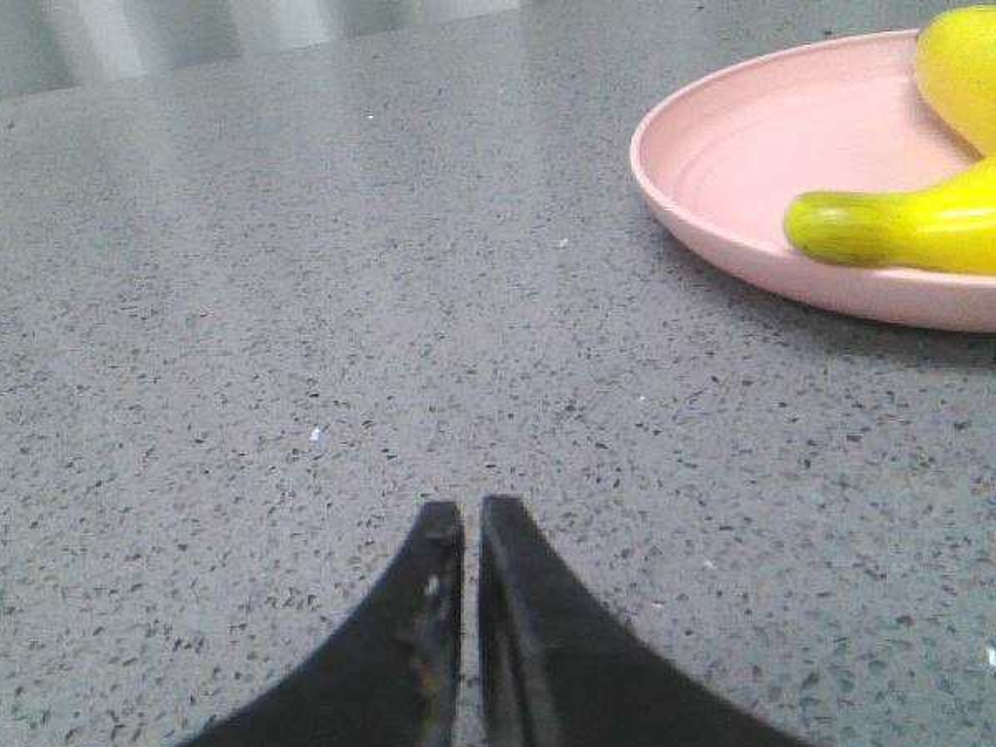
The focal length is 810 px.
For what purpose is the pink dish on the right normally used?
Holding or serving food

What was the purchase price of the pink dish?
The photo cannot tell

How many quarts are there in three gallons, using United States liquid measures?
There are twelve quarts in three gallons.

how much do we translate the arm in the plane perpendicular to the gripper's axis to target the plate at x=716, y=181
right: 9.6 cm / up: 2.9 cm

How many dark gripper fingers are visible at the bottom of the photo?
Two dark gripper fingers are visible.

